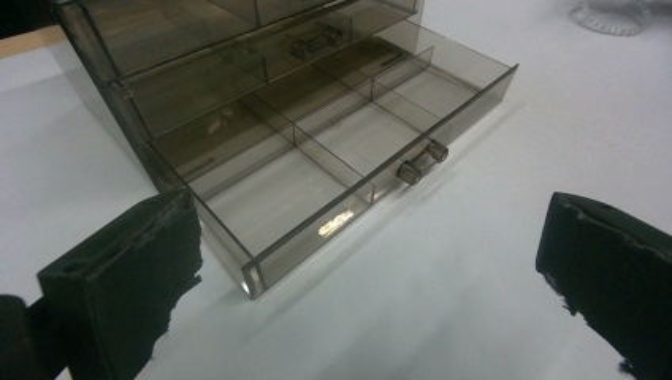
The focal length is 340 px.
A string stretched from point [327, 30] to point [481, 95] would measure 105 millimeters.
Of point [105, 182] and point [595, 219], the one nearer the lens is point [595, 219].
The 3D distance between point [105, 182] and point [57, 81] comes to 134 millimeters.
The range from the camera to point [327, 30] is 213 millimeters.
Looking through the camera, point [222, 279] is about 162 millimeters away.
